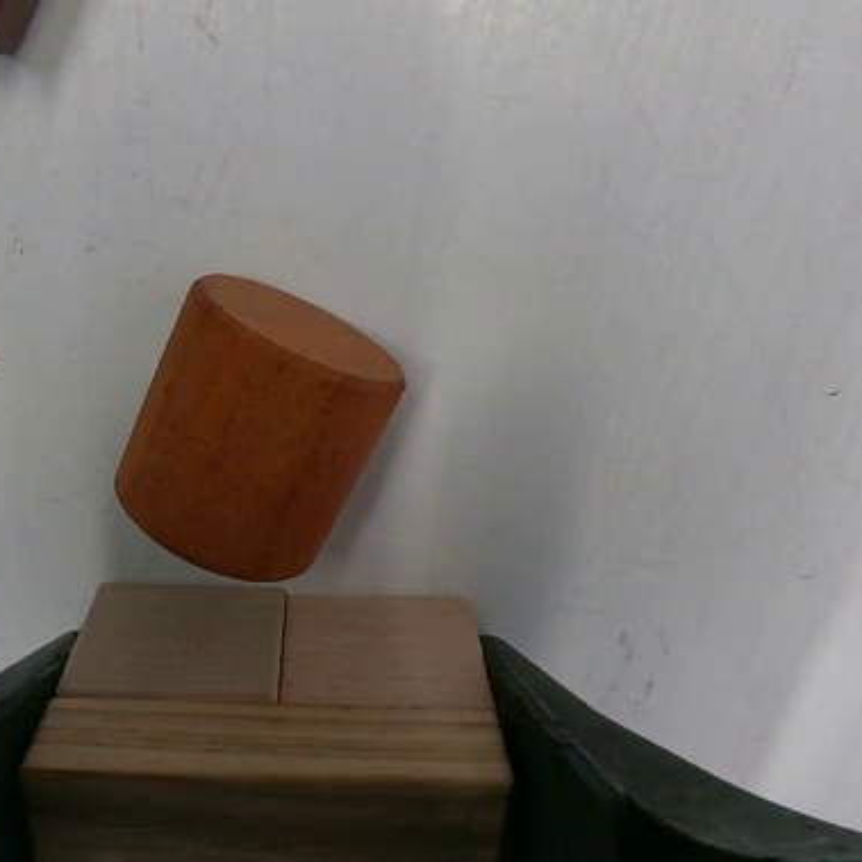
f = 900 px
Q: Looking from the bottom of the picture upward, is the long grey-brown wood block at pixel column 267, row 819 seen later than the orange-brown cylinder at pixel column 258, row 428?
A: no
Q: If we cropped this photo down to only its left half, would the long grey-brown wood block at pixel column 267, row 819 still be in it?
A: yes
